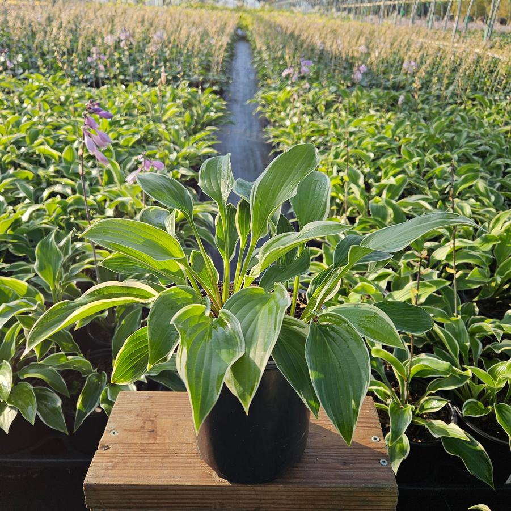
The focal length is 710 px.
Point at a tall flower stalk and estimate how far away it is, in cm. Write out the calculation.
Location: (93, 149)
Endpoints: (94, 101), (96, 278)
Apparent span = √((96 − 94)² + (278 − 101)²) = 177 px
Real span ≈ 39.3 cm
Depth = focal length × real span ÷ apparent span = 710 × 39.3 ÷ 177 = 157.6 cm
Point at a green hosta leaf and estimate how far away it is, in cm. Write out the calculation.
Location: (338, 370)
Endpoints: (329, 313), (350, 442)
Apparent span = √((350 − 329)² + (442 − 313)²) = 131 px
Real span ≈ 16.7 cm
Depth = focal length × real span ÷ apparent span = 710 × 16.7 ÷ 131 = 90.5 cm
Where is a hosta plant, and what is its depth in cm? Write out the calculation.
Location: (246, 293)
Endpoints: (53, 307), (474, 225)
Apparent span = √((474 − 53)² + (307 − 225)²) = 429 px
Real span ≈ 59.6 cm
Depth = focal length × real span ÷ apparent span = 710 × 59.6 ÷ 429 = 98.6 cm
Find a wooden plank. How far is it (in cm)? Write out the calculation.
Location: (190, 485)
Endpoints: (95, 457), (392, 476)
Apparent span = √((392 − 95)² + (476 − 457)²) = 298 px
Real span ≈ 44.8 cm
Depth = focal length × real span ÷ apparent span = 710 × 44.8 ÷ 298 = 106.7 cm
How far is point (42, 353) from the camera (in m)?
1.474
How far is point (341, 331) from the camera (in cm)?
94.5
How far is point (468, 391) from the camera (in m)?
1.547
